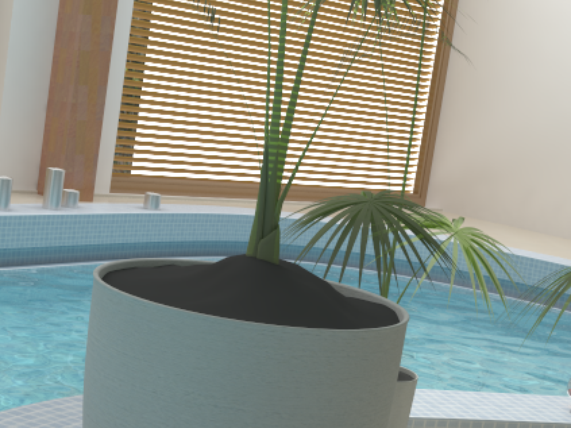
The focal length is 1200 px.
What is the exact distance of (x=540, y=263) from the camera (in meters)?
8.75

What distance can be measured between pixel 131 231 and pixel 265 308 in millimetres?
5768

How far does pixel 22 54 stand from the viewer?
8.55 meters

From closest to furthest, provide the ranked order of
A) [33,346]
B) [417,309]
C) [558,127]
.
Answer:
1. [33,346]
2. [417,309]
3. [558,127]

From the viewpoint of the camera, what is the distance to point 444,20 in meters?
12.3

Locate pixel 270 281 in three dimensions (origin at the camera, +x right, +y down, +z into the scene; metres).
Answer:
(-0.03, 0.13, 2.38)

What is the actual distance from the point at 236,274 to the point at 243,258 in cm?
7

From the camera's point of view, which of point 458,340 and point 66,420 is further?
point 458,340

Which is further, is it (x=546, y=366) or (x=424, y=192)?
(x=424, y=192)

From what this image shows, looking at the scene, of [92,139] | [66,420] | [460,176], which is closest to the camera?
[66,420]

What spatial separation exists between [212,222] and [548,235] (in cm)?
417

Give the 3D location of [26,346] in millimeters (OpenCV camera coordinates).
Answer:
(-1169, 597, 5381)

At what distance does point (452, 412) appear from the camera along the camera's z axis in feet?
13.1

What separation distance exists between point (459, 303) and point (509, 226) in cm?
367

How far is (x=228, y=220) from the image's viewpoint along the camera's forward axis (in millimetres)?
8740

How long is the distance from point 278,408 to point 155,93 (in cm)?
805

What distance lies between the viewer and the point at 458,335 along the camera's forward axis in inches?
281

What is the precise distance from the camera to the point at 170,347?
221 cm

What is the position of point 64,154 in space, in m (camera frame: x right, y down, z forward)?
(-1.59, -0.43, 8.61)

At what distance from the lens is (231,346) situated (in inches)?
85.6

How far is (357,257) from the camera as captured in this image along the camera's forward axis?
30.5 feet

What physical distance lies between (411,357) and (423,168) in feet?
20.5

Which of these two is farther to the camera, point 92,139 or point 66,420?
point 92,139
